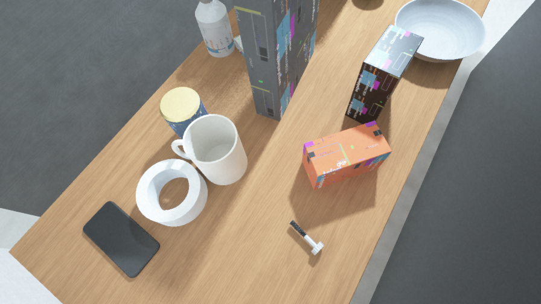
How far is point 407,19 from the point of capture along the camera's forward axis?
2.115 feet

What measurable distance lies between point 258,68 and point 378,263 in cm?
98.0

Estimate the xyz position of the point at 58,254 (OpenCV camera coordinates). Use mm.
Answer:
(-387, 188, 500)

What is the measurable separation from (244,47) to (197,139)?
0.601 feet

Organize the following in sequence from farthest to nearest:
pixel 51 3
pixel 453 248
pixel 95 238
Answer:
pixel 453 248 → pixel 51 3 → pixel 95 238

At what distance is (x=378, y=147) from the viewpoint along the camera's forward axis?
0.46 m

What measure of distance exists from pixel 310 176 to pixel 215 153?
0.20m

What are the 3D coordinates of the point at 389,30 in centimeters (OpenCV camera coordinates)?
(19.6, -20.1, 45.5)

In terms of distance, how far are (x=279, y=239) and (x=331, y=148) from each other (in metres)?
0.18

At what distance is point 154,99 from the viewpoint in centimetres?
62.7

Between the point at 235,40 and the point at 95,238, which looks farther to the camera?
the point at 235,40

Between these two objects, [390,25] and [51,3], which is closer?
[390,25]

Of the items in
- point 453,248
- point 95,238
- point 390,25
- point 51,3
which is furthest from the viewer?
point 453,248

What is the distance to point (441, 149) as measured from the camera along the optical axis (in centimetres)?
120.4

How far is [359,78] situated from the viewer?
467mm

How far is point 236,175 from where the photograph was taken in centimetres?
51.2

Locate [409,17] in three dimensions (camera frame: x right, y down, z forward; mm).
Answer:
(327, -317, 645)

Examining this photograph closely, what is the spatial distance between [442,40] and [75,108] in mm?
957

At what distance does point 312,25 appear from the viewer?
549 millimetres

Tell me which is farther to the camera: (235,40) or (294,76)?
(235,40)

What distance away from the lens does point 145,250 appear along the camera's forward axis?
19.10 inches

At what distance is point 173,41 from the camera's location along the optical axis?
3.120ft

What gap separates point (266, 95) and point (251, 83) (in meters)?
0.04
